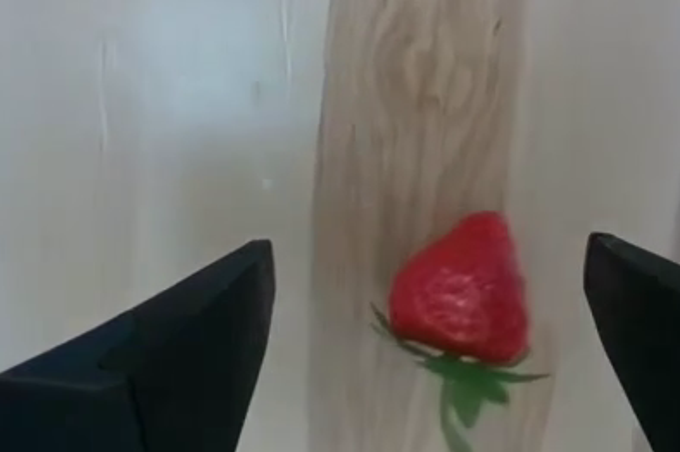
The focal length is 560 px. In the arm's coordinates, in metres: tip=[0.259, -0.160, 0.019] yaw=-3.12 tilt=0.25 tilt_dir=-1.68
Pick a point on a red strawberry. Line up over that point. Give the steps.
Red strawberry: pixel (459, 287)
Where the gripper would land: (413, 232)
Offset right in the image ≈ 0.009 m
Offset up in the image ≈ -0.008 m
Image right, in the arm's axes = (cos(yaw), sin(yaw)) = (cos(-3.12), sin(-3.12)) = (-1.000, -0.022)
Image up, in the arm's axes = (-sin(yaw), cos(yaw)) = (0.022, -1.000)
Move = offset right × image right + offset up × image up = 0.009 × (-1.000, -0.022) + (-0.008) × (0.022, -1.000) = (-0.009, 0.008) m
Target = tip + move = (0.259, -0.160) + (-0.009, 0.008) = (0.250, -0.152) m
Length of the move = √((-0.009)² + 0.008²) = 0.012 m
Lined up to begin with (within 0.02 m)? 0.012 < 0.02, so yes
